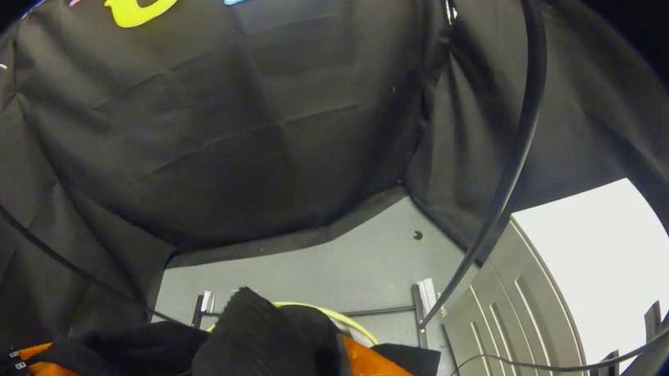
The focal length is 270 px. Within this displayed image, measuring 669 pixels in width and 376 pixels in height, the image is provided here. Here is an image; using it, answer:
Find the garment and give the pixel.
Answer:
(267, 355)

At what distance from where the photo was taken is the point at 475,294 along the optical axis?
495 mm

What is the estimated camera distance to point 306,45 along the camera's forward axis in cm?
75.7

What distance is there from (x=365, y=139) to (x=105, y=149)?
1.116 metres

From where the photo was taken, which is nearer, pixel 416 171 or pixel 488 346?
pixel 488 346

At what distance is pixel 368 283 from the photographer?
970 millimetres

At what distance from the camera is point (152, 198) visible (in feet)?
3.364

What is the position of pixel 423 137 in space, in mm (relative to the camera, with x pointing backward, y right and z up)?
(-1099, 390, 263)

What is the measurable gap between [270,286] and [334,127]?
2.646 feet

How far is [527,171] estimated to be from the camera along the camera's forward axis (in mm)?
709

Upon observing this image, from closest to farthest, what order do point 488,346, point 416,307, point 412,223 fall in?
point 488,346
point 416,307
point 412,223

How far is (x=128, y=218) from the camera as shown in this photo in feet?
3.417

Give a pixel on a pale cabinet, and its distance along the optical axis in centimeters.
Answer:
[505,322], 35.9 centimeters

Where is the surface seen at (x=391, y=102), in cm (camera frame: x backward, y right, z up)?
(-96.8, 22.5, 38.3)

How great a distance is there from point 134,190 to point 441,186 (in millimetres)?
1388

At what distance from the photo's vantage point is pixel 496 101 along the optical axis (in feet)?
2.392

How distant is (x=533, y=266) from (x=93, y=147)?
1.455 metres

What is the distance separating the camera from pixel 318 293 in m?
0.984

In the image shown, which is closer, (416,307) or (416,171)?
(416,307)
